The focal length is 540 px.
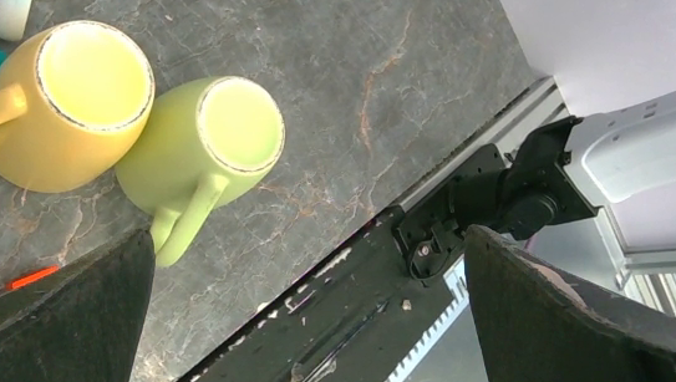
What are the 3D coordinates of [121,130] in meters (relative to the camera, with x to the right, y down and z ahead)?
(-0.105, -0.030, 0.254)

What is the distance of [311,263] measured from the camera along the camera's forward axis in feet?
1.45

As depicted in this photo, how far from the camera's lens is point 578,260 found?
710 mm

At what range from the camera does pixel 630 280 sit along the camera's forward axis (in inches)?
31.16

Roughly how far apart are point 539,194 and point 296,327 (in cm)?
22.5

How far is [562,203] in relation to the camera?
1.481ft

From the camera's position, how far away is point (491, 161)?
0.61 m

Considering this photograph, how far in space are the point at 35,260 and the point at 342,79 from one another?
30.0 cm

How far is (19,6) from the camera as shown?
279 millimetres

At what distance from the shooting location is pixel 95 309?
0.11 meters

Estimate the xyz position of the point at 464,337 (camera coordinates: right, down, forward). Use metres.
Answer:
(0.125, 0.145, 0.544)

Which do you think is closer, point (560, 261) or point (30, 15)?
point (30, 15)

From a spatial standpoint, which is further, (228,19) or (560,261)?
(560,261)

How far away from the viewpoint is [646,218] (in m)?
0.77

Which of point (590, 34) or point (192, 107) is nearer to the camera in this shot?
point (192, 107)

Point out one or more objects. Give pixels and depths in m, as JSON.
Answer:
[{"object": "upright yellow mug", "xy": [70, 110], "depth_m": 0.239}]

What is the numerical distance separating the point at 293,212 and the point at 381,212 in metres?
0.11

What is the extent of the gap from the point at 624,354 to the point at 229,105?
25.0 cm
